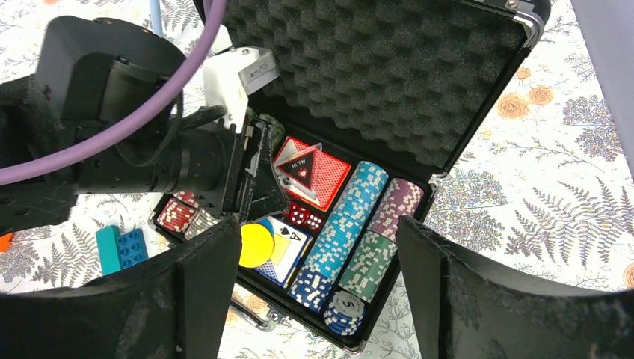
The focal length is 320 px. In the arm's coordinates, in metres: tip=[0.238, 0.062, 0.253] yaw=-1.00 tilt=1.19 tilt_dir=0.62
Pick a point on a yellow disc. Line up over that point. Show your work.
Yellow disc: at (258, 244)
Going straight down, the gripper lands at: (347, 260)
Offset right in the image ≈ -0.100 m
Offset up in the image ≈ 0.019 m
Image right, in the arm's axes = (cos(yaw), sin(yaw)) = (cos(-1.00), sin(-1.00)) = (0.540, -0.841)
Image up, in the arm's axes = (-sin(yaw), cos(yaw)) = (0.841, 0.540)
Move = offset right × image right + offset up × image up = -0.100 × (0.540, -0.841) + 0.019 × (0.841, 0.540) = (-0.038, 0.094) m
Goal = tip + move = (0.238, 0.062) + (-0.038, 0.094) = (0.200, 0.156) m
Length of the move = √((-0.038)² + 0.094²) = 0.101 m
Already lined up (within 0.02 m)? 0.101 ≥ 0.02, so no
